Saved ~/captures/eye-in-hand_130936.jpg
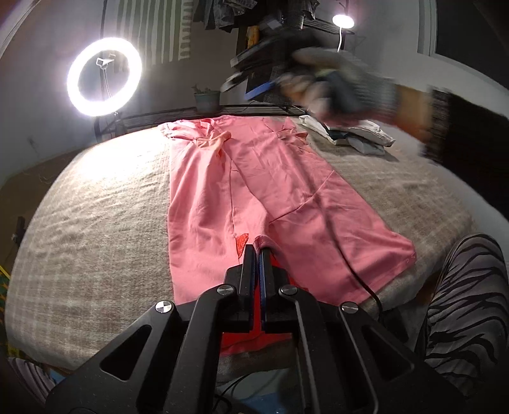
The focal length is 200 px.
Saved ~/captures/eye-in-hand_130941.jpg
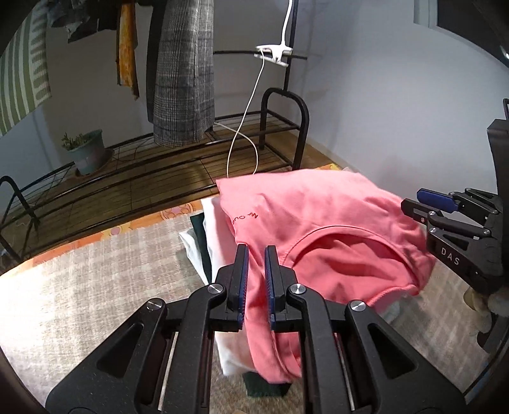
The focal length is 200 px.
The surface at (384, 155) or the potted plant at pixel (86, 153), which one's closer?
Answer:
the potted plant at pixel (86, 153)
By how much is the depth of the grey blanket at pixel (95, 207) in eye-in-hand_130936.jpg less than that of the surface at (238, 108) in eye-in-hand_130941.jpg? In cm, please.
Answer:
90 centimeters
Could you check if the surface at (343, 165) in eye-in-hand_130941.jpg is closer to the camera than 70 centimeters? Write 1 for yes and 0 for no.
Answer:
0
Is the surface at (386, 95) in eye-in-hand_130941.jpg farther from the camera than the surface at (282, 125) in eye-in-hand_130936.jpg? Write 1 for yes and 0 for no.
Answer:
1
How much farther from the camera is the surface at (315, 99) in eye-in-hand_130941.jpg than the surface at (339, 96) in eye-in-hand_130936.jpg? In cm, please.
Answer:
88 centimeters
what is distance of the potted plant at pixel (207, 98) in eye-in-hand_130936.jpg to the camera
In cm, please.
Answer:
90 centimeters
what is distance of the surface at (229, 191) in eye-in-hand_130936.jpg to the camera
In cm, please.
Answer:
30 centimeters
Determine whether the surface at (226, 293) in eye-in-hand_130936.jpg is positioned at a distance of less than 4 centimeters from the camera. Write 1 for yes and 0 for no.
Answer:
0
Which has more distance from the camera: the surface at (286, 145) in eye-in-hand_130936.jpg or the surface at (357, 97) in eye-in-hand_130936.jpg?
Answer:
the surface at (286, 145) in eye-in-hand_130936.jpg
